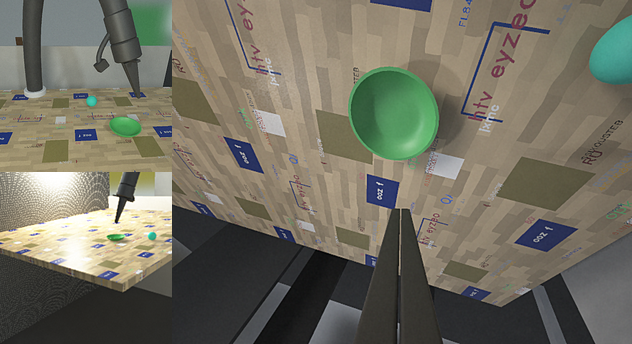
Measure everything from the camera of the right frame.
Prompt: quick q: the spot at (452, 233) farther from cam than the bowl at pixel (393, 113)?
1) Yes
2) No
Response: 1)

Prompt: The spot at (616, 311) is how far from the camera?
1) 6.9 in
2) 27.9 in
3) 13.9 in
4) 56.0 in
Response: 3)

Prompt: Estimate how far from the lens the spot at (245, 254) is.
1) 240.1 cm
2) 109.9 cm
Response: 2)

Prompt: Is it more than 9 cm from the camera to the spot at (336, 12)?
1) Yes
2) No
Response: 1)

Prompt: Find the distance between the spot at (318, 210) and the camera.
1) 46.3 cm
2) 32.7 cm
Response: 2)

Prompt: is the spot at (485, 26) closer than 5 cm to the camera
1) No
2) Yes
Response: 1)

